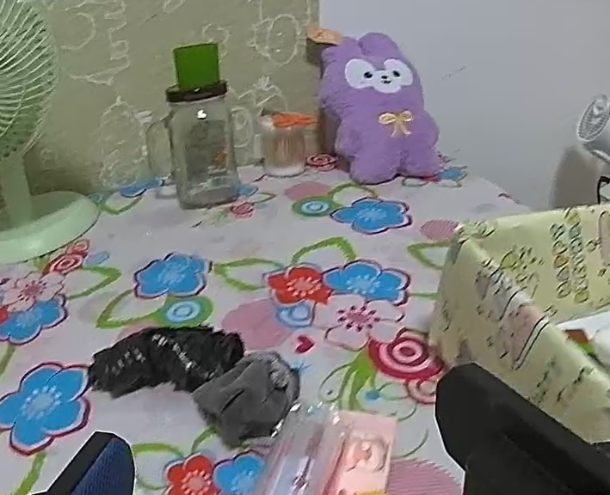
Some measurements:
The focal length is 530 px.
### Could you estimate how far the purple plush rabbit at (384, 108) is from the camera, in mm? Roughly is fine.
It's about 636 mm away.

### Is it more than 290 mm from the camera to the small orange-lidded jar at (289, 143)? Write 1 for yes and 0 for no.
1

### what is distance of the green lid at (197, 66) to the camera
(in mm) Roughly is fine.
556 mm from the camera.

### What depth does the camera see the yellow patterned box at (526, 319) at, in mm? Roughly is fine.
220 mm.

